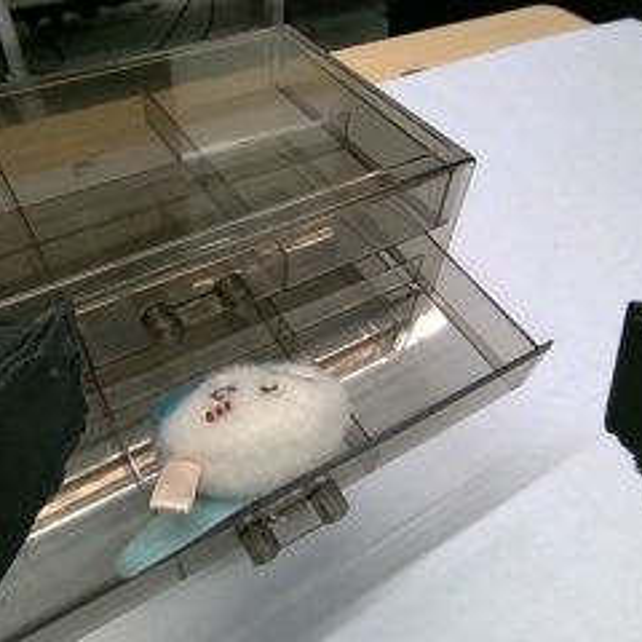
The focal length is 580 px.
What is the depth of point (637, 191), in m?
0.386
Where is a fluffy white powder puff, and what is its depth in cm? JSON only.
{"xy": [258, 421], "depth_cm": 16.7}
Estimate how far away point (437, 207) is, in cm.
22.7
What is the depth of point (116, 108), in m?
0.251
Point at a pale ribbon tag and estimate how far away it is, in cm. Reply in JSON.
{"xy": [175, 488], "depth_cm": 15.5}
